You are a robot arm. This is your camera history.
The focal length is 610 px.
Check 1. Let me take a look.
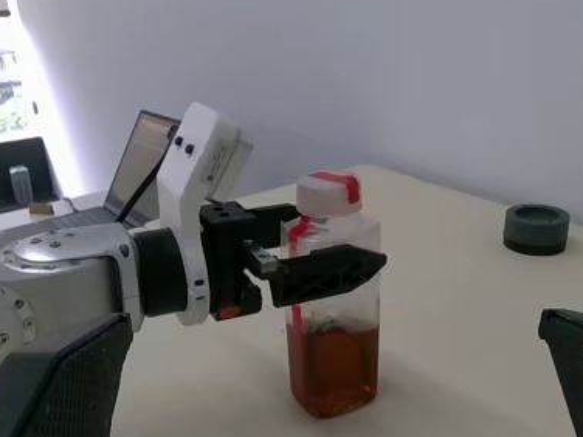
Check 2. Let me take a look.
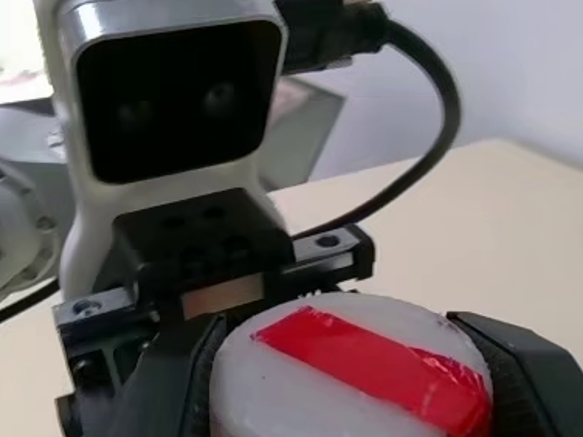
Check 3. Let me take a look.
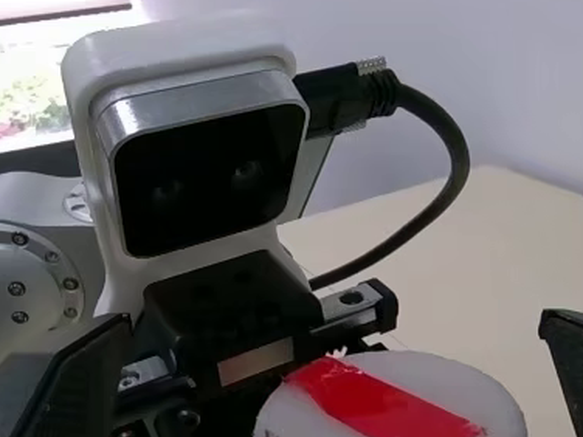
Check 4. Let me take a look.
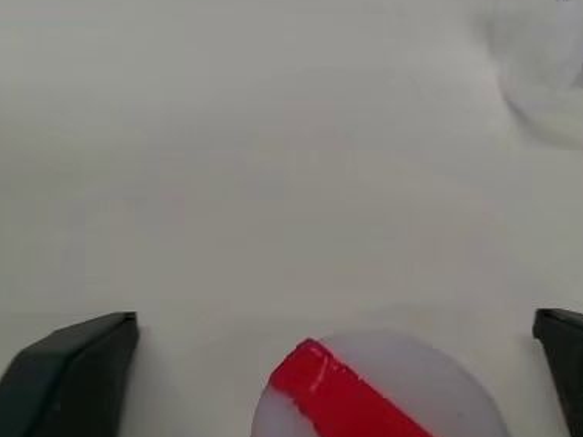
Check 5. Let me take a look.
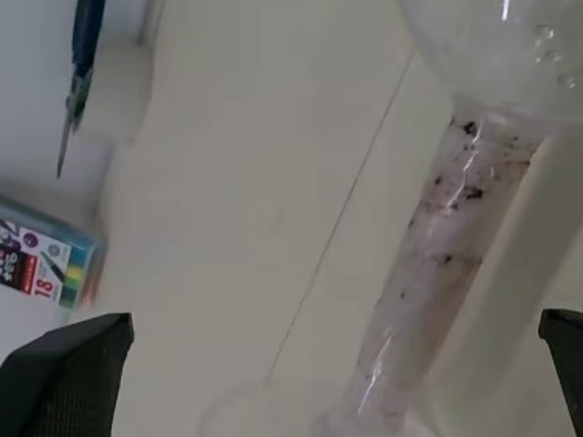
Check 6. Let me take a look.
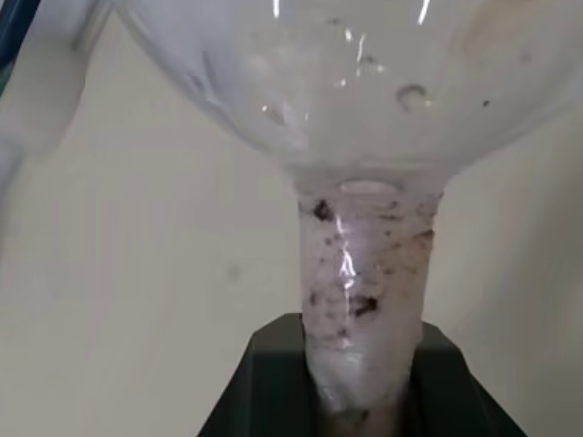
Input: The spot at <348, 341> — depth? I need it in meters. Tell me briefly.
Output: It's about 0.066 m away.
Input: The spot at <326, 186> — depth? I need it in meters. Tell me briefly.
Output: Approximately 0.067 m.
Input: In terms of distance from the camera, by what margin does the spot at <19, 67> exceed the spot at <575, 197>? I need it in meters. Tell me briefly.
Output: Something like 0.294 m.
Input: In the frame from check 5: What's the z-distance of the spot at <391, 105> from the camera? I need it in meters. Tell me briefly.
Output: 0.214 m or so.
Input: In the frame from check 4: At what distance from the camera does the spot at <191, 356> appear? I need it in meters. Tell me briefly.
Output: I'd estimate 0.104 m.
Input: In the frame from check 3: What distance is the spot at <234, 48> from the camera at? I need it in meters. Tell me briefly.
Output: 0.123 m from the camera.
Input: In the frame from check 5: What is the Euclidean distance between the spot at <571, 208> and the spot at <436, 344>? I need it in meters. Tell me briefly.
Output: Somewhere around 0.043 m.
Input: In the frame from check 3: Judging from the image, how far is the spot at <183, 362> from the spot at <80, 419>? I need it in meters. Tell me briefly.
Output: Looks like 0.059 m.
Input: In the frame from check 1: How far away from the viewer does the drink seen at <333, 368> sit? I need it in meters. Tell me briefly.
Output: Roughly 0.375 m.
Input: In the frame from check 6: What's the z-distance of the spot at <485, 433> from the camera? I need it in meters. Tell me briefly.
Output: It's about 0.065 m away.
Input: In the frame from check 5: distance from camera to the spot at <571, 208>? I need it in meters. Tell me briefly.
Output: Roughly 0.132 m from the viewpoint.
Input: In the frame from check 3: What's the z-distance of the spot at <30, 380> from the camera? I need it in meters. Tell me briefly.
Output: The spot at <30, 380> sits about 0.072 m away.
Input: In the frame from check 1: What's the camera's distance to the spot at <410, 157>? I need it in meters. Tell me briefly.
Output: Estimated at 0.910 m.
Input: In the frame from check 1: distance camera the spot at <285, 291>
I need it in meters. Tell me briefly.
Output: I'd say 0.315 m.
